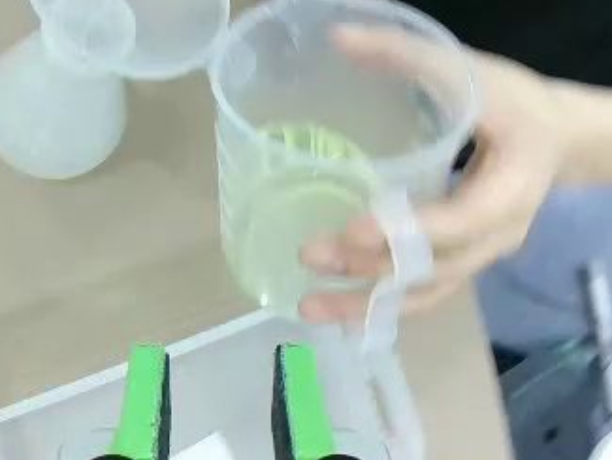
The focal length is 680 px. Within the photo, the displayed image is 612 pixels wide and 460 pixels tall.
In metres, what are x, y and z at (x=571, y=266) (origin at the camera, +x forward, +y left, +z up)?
(1.997, -0.814, -0.113)

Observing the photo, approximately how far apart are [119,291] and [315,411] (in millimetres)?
363

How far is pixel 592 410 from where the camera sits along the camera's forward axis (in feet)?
4.32

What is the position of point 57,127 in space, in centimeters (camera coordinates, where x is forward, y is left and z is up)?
(43.8, 16.6, 7.0)

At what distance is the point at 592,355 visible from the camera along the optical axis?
197.1 centimetres

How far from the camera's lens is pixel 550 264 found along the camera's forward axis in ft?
6.40

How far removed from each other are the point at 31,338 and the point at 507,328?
5.281 ft

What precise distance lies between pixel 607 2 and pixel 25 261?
1.579 ft

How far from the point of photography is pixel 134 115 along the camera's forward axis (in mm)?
493

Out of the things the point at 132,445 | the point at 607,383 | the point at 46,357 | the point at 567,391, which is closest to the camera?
the point at 132,445

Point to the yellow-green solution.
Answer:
[294,206]

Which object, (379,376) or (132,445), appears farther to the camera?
(379,376)

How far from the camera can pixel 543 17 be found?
1.769ft

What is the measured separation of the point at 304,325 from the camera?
1.757 ft

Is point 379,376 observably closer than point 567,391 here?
Yes

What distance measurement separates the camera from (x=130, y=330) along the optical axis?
0.47 metres

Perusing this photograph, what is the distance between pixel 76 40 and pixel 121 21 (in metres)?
0.03

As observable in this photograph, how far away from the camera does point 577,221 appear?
203.0cm
